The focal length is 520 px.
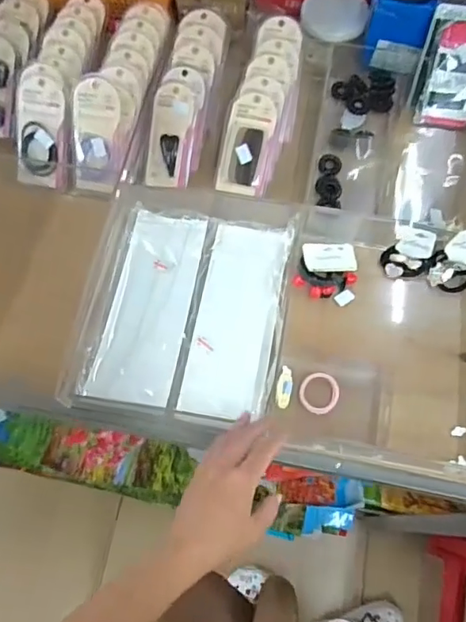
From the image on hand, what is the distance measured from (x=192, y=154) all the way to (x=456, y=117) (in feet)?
1.273

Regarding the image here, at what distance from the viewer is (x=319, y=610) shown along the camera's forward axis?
1.201m

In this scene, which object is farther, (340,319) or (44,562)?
(44,562)

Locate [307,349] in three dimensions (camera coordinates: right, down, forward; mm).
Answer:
(92, 48, 642)

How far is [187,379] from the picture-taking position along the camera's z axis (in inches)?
24.56

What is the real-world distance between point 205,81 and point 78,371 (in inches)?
16.98

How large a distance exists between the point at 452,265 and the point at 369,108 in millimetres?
279

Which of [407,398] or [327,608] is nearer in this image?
[407,398]

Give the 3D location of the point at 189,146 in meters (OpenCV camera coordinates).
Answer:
(-0.060, -0.225, 0.719)

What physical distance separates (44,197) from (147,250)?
172 mm

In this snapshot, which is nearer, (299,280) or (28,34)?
(299,280)

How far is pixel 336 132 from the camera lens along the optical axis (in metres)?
0.764

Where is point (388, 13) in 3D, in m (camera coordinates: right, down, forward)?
(0.221, -0.421, 0.739)

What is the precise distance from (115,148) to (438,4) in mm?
468

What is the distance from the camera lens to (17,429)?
3.684 feet

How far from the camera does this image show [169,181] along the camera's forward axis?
727 millimetres

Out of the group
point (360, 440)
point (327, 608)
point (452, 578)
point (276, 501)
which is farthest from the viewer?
point (327, 608)

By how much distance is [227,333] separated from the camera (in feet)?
2.131

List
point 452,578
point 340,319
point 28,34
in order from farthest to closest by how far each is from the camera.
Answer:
point 452,578, point 28,34, point 340,319

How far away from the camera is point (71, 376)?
609 mm

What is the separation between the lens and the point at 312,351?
0.642m

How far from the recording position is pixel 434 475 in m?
0.581

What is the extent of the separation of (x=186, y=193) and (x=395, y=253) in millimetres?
291
